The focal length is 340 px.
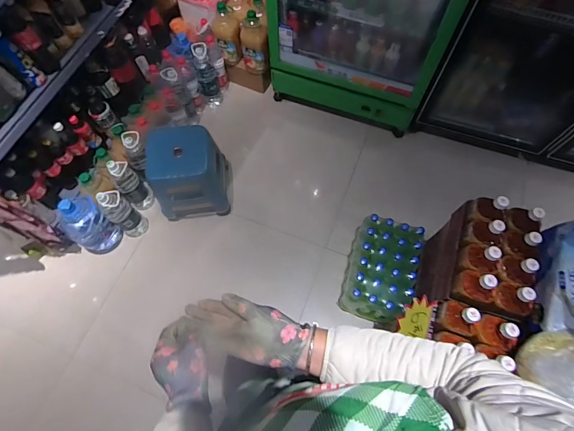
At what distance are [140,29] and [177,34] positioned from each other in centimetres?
25.2

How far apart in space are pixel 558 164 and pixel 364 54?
1.006 metres

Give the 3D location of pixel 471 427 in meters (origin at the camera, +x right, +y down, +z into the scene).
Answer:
(0.125, 0.143, 0.229)

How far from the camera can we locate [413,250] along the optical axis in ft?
4.207

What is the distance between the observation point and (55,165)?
4.454ft

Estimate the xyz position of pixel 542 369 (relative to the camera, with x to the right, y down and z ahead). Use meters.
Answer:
(0.487, 0.294, 0.644)

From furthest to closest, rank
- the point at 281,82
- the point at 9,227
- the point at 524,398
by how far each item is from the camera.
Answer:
1. the point at 281,82
2. the point at 9,227
3. the point at 524,398

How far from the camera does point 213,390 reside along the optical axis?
3.877 feet

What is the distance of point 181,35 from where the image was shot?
1.696 metres

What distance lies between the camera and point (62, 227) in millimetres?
1397

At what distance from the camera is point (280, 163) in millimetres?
1734

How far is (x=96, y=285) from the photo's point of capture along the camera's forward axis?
4.624ft

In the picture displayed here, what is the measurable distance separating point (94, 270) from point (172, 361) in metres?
1.131

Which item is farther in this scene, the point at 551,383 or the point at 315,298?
the point at 315,298

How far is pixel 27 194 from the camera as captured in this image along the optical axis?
4.238 ft

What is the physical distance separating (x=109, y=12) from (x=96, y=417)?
1.558m

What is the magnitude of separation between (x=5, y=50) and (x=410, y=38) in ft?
4.926

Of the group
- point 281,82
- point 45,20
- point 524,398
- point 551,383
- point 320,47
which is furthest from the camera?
point 281,82

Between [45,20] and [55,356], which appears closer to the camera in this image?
[45,20]

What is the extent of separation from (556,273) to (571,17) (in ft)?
3.281

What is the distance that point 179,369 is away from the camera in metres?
0.477

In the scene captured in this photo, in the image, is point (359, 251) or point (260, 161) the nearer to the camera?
point (359, 251)

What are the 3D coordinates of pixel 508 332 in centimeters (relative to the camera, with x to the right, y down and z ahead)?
(49.9, 26.2, 76.1)
